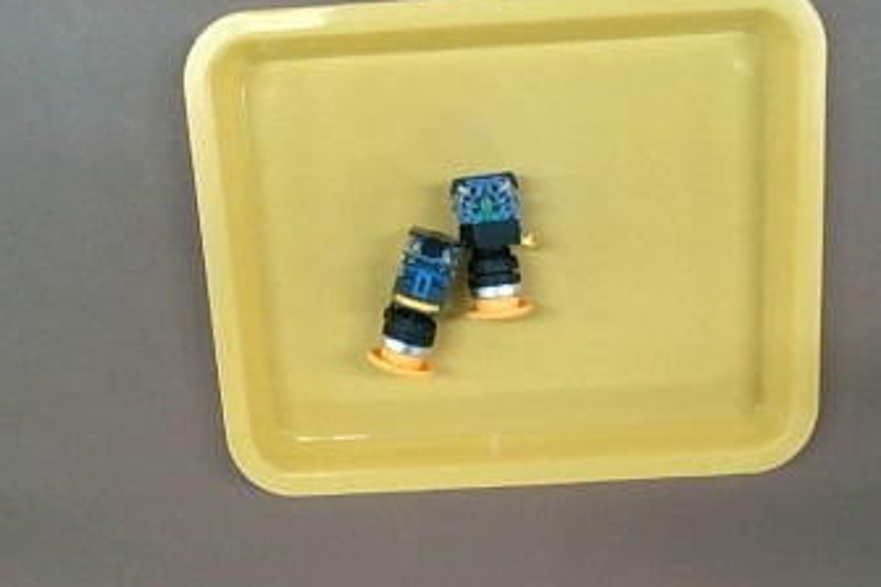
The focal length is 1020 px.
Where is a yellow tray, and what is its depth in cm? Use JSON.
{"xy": [774, 238], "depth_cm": 56.6}
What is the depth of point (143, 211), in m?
0.58
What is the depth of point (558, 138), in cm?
56.2
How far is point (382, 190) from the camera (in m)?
0.57
